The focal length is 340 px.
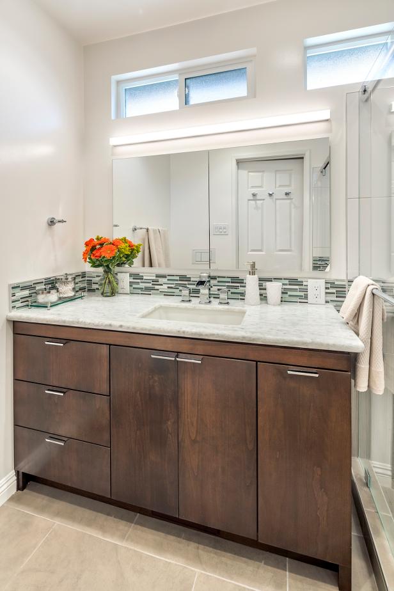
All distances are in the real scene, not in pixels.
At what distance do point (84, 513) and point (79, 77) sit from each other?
253 cm

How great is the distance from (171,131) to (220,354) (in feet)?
4.66

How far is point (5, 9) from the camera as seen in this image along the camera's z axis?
5.42 feet

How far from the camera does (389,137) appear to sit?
1.23 meters

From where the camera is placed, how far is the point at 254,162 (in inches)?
75.0

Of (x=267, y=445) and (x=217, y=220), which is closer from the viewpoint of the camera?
(x=267, y=445)

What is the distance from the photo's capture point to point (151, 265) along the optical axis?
86.0 inches

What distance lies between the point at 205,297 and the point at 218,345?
0.63m

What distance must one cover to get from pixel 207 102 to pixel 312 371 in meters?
1.67

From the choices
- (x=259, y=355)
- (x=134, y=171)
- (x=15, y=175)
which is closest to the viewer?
(x=259, y=355)

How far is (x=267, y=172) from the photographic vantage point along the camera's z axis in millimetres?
1889

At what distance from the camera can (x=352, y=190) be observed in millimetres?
1775

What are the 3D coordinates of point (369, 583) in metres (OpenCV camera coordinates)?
(0.65, 1.09, 1.30)

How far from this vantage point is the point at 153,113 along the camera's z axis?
213cm

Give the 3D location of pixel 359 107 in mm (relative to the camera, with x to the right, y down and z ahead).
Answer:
(797, -922, 1686)

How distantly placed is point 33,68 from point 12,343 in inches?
57.6

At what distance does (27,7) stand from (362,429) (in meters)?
2.74

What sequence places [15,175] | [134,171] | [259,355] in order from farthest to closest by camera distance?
1. [134,171]
2. [15,175]
3. [259,355]

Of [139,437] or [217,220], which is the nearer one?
[139,437]

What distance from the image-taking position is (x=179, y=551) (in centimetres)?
145

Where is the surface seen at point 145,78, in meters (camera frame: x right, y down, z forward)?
(-0.33, -1.38, 2.19)

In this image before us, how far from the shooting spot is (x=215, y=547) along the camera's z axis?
4.83 ft

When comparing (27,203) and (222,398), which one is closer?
(222,398)
